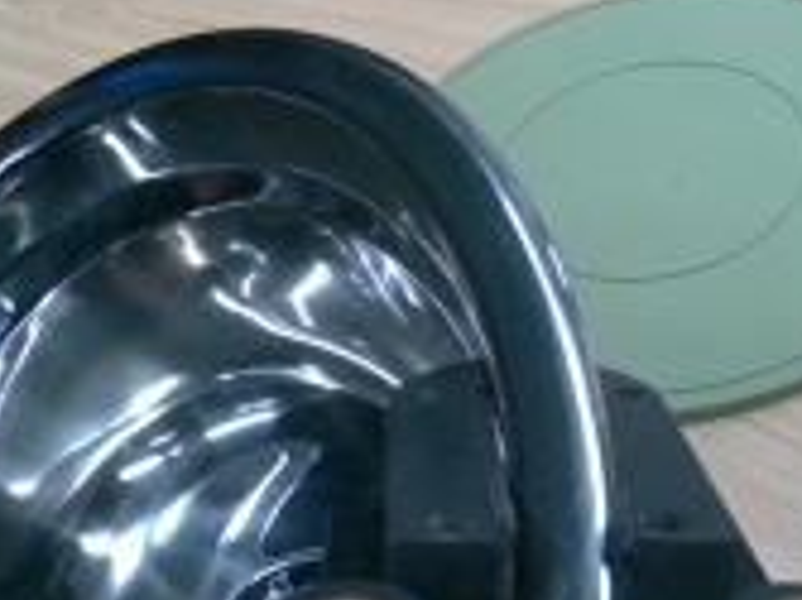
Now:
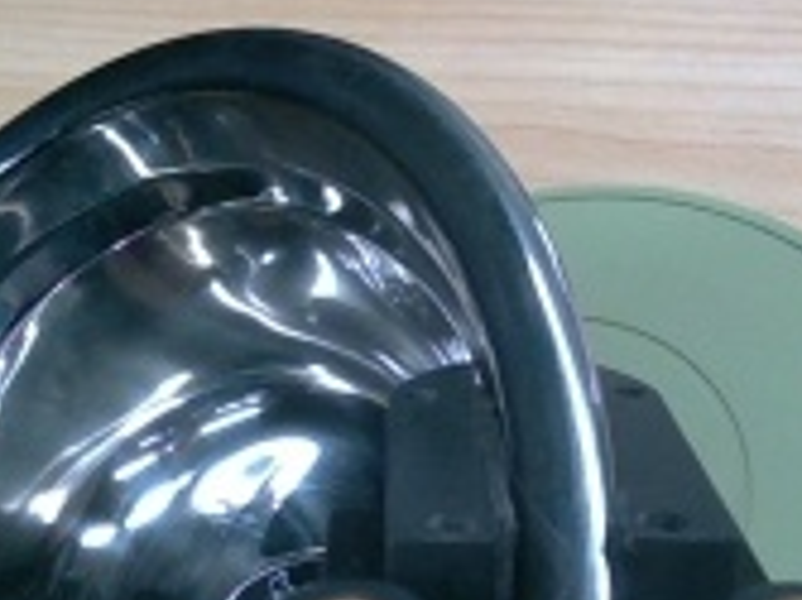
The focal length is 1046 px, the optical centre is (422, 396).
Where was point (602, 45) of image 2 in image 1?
out of view
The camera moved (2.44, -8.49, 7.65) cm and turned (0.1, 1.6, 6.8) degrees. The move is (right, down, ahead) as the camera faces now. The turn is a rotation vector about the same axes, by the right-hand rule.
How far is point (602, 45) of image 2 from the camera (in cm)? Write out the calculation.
In image 1: out of view, so can't triangulate
Depth ≈ 27.3 cm
